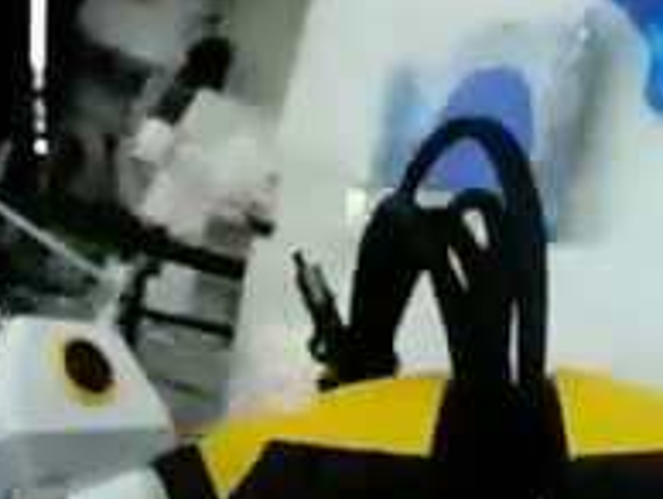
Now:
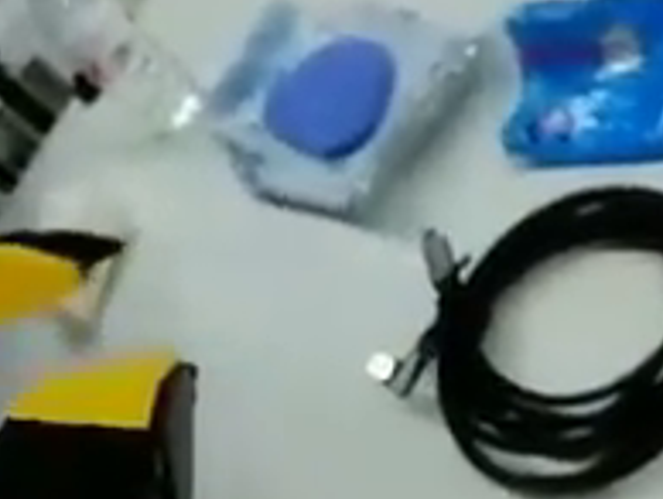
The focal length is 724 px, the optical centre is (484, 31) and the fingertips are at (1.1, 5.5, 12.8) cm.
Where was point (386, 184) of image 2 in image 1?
[563, 192]
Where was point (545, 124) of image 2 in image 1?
out of view
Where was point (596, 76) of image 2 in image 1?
out of view
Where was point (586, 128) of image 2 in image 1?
out of view
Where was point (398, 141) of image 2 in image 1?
[556, 147]
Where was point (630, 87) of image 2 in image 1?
out of view
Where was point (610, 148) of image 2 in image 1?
out of view
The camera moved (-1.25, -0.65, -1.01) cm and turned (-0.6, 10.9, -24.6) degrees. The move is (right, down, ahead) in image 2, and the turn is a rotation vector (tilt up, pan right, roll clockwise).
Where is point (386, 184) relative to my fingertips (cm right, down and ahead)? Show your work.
Same point in image 1: (563, 192)
Lens distortion: small
Without the rotation = (563, 192) rotated by (0.6, -10.9, 24.6) degrees = (356, 174)
Parallax in x = 356 - 386 = -30 px
Pixels from centre = 356 - 484 = -128 px
Depth = (focal length × move right - pixels from centre × move ahead) / parallax = (724 × (-1.25) - (-128) × (-1.01)) / (-30) = (-905 - 129.28) / (-30) = -1034.28 / (-30) = 34.5 cm
Right of the camera ≈ -4.7 cm
Down from the camera ≈ 7.4 cm
Offset = (right, down, depth) - fingertips = (-4.7, 7.4, 34.5) - (1.1, 5.5, 12.8) = (-5.8, 1.9, 21.7) cm
Between the fingers? no
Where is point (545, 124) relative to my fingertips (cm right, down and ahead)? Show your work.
Same point in image 1: out of view, so can't triangulate
Depth by eye ≈ 29.6 cm
Right of the camera = (x - centre x) × depth / focal length = (545 - 484) × 29.6 / 724 = 2.5 cm
Down from the camera = (y - centre y) × depth / focal length = (124 - 31) × 29.6 / 724 = 3.8 cm
Offset = (right, down, depth) - fingertips = (2.5, 3.8, 29.6) - (1.1, 5.5, 12.8) = (1.4, -1.7, 16.8) cm
Between the fingers? no
